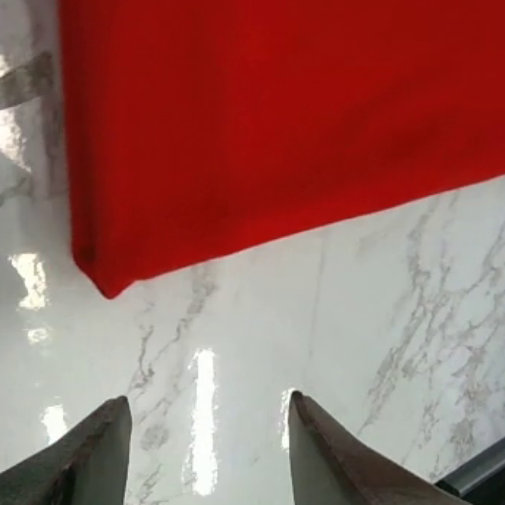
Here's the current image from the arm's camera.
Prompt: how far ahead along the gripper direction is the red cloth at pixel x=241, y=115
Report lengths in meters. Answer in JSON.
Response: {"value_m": 0.070}

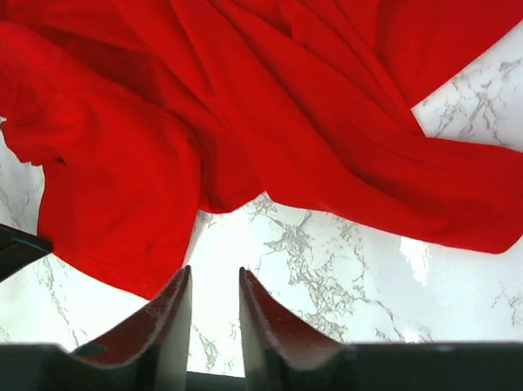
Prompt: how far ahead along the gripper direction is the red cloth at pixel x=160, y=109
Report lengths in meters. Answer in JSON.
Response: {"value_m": 0.170}

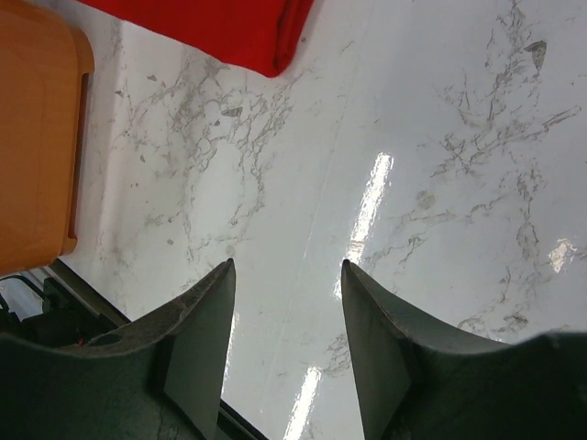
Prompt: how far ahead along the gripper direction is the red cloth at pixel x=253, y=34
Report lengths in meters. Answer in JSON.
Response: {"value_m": 0.213}

